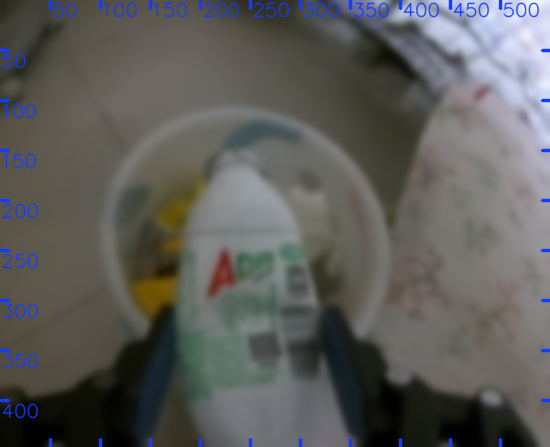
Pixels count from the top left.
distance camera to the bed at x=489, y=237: 24.3 cm.
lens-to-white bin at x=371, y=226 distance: 22.9 cm.
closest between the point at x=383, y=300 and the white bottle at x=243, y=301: The white bottle at x=243, y=301.
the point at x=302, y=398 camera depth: 9.8 cm.
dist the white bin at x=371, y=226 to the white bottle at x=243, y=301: 14.5 cm.
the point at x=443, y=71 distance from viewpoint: 47.2 cm.
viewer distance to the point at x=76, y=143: 52.8 cm.
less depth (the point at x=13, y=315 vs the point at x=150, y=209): The point at x=150, y=209.
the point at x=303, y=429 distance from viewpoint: 9.7 cm.
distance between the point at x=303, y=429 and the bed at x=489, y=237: 23.5 cm.
